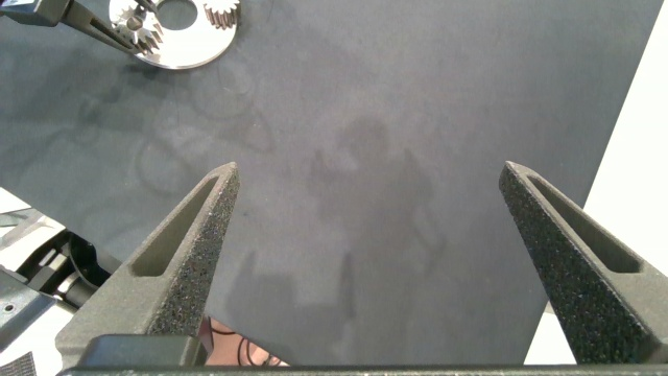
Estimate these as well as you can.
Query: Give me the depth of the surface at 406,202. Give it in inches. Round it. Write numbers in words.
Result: sixteen inches
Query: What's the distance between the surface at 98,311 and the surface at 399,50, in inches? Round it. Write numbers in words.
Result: eighteen inches
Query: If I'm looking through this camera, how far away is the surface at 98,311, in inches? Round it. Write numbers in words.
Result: three inches
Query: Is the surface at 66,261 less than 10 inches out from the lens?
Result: nope
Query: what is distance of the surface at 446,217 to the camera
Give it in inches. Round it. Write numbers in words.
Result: sixteen inches
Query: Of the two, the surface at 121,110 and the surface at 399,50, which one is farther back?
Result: the surface at 399,50
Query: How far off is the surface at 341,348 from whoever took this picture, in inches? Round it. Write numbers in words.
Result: fourteen inches
